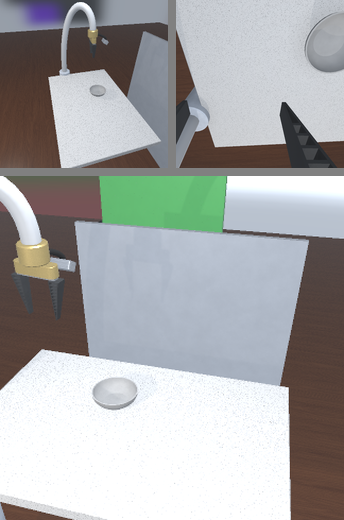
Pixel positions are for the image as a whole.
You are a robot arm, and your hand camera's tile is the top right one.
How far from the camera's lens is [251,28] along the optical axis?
0.287 m

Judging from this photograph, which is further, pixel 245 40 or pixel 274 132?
pixel 274 132

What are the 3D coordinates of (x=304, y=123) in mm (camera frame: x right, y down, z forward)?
(130, 114, 421)

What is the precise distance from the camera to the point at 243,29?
11.32 inches

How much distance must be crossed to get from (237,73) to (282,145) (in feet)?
4.548

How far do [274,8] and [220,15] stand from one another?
105 mm

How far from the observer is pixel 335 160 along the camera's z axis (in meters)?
1.661

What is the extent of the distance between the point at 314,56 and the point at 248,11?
16.5cm

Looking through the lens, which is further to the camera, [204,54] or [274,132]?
[274,132]

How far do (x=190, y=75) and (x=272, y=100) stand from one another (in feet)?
3.004

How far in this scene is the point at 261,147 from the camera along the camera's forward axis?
1.519m

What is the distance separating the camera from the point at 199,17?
0.272 meters

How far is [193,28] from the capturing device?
0.281 m

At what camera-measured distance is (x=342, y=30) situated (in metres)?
0.296

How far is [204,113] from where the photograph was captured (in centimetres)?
36.9

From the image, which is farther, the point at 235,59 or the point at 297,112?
the point at 297,112

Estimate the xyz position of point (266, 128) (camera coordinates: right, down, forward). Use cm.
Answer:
(1.9, 13.3, 42.7)
